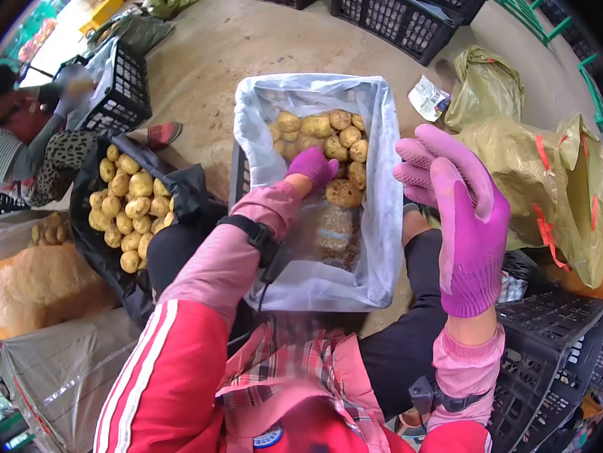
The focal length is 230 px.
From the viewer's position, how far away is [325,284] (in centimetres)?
47.6

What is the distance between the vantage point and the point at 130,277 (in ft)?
1.649

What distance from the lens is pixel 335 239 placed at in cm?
68.1

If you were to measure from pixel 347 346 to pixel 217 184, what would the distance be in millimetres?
620

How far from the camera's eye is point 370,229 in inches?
21.29

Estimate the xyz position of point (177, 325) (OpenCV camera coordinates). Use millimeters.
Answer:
(-115, 89, 177)

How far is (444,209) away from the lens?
0.132m

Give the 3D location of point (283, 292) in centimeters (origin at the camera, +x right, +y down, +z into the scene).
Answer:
(-3.5, 13.1, 45.0)

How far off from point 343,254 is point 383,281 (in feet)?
0.835

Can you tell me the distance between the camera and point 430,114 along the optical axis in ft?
2.199

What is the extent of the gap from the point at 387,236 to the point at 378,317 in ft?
1.205

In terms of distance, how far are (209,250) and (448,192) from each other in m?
0.252

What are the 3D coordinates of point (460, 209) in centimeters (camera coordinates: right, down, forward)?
(10.3, -1.3, 12.4)

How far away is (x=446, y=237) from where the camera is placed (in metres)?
0.135

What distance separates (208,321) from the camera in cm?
20.1

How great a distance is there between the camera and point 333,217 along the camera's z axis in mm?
686

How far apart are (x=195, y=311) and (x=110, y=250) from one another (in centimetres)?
56.8

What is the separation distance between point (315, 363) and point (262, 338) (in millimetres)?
115
